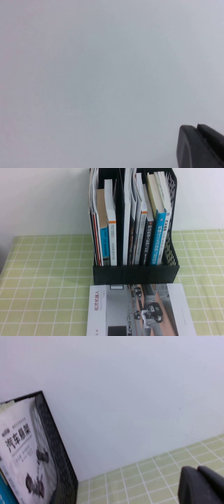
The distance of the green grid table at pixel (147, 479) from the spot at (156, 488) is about four centimetres.
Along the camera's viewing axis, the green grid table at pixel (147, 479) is fifty-two centimetres out.
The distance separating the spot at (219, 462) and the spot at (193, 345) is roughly twenty-eight centimetres.
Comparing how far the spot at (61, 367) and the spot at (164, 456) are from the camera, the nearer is the spot at (61, 367).
